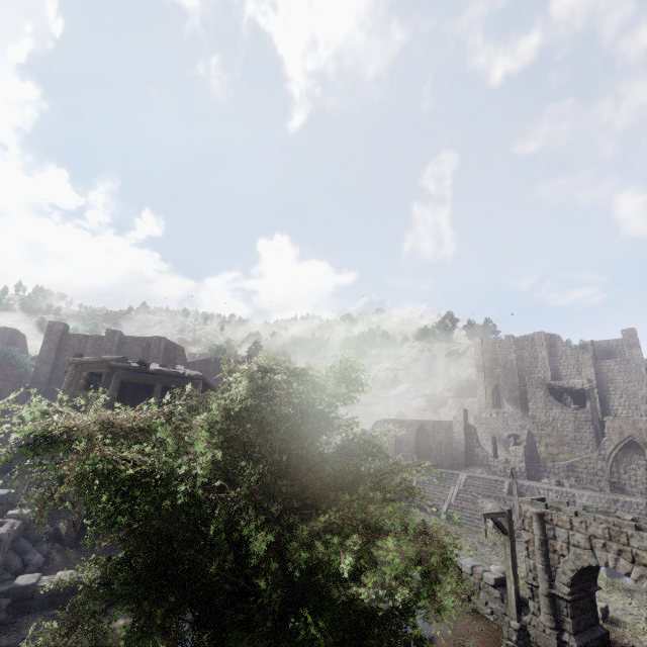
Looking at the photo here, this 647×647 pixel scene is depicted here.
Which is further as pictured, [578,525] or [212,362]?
[212,362]

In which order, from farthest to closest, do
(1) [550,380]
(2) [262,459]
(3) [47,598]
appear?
(1) [550,380] → (3) [47,598] → (2) [262,459]

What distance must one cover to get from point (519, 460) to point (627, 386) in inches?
927

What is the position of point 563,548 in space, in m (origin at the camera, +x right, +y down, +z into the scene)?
(9.36, 8.77, 12.61)

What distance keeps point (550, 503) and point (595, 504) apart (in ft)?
53.1

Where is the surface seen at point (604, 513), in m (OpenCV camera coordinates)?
(11.43, 7.72, 13.18)

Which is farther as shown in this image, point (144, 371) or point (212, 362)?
point (212, 362)

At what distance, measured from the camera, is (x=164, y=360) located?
33156mm

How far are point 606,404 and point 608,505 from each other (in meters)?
25.2

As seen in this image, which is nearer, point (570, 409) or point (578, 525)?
point (578, 525)

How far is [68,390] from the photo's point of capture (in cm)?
1742

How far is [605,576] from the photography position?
60.3 feet

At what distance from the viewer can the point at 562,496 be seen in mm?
25469

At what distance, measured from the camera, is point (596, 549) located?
463 inches

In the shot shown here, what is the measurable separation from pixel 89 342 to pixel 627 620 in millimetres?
42313

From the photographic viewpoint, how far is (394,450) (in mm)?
40250

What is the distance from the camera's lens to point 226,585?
5.08m

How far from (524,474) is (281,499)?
34273 millimetres

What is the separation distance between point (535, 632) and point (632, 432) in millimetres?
21483

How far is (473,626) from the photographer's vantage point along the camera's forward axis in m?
13.1

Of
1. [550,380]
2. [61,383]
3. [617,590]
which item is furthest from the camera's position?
[550,380]

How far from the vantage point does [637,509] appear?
22.5 m

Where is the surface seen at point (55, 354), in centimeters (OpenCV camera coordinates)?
(-2532, 291, 3052)
